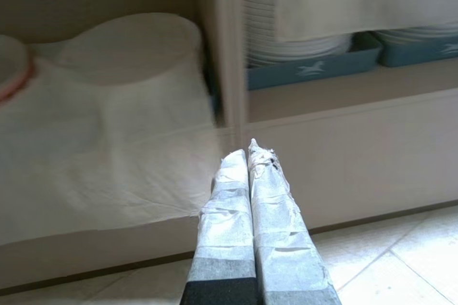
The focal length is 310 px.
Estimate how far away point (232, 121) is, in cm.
47.6
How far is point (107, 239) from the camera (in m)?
0.654
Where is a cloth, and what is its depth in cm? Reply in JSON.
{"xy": [87, 156], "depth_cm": 45.8}
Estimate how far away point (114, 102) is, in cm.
45.0
